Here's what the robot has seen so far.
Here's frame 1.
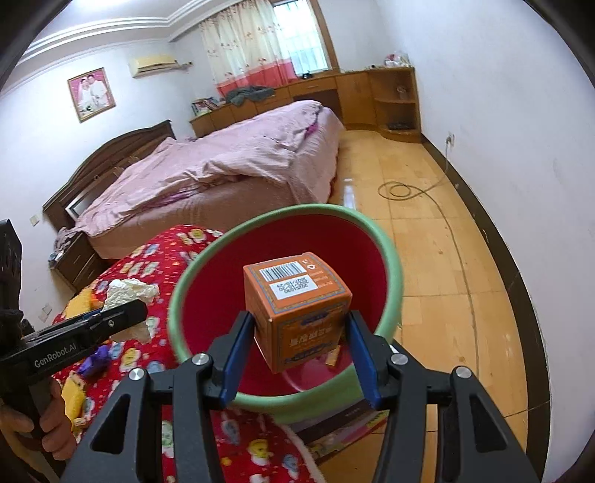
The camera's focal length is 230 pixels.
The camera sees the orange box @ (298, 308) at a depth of 3.8 in.
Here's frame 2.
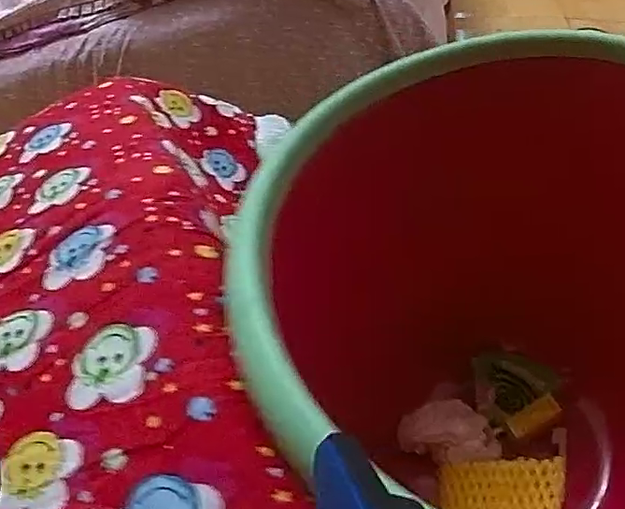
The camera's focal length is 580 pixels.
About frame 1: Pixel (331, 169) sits 53.4 in from the camera.
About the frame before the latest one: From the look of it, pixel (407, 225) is 41.9 in from the camera.
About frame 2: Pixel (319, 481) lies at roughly 4.3 in from the camera.
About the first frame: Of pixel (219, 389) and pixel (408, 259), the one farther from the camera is pixel (408, 259).
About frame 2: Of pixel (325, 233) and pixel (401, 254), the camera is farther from pixel (401, 254).
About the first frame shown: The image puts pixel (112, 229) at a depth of 44.4 in.
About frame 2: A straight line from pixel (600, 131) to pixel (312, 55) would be 21.7 in long.
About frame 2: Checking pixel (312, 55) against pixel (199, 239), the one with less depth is pixel (199, 239).
